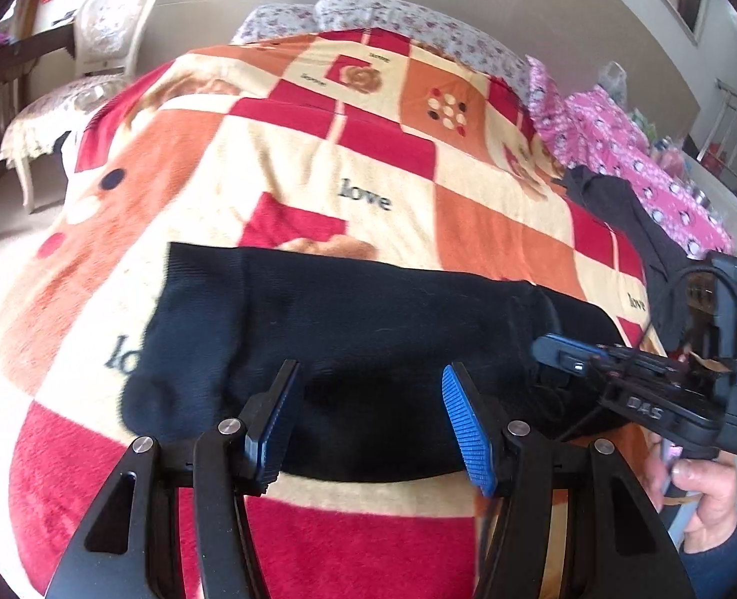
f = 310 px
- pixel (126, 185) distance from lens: 0.218 metres
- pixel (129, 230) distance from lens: 0.191 metres
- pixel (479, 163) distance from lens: 0.381 metres
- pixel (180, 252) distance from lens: 0.161 metres
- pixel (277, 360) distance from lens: 0.146 metres
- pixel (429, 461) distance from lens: 0.147 metres
